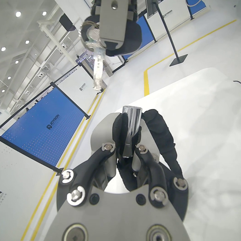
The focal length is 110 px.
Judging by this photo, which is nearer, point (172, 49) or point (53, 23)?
point (172, 49)

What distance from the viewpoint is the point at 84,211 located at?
0.176 feet

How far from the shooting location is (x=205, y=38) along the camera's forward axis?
6.901 ft

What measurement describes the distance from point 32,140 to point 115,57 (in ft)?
14.585

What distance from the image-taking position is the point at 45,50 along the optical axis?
4845mm

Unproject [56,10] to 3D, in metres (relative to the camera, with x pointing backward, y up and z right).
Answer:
(-4.017, 4.402, -2.560)

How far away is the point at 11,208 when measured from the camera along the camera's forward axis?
4.271ft

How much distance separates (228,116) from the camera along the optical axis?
309mm

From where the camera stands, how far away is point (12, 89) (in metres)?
4.802

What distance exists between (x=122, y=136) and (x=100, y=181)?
4.3 centimetres

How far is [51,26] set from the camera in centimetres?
444.8

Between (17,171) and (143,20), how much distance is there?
5.595m

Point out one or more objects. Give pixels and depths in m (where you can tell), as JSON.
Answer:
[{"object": "key", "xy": [97, 68]}, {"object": "chrome cylinder", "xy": [132, 124], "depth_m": 0.100}]

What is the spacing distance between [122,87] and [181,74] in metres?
1.556

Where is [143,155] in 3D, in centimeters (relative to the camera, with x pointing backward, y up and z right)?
(-8.3, -2.7, 1.7)

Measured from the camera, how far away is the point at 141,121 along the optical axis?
0.118 m

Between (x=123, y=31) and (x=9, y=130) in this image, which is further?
(x=9, y=130)

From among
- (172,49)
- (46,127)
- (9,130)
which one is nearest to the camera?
(9,130)
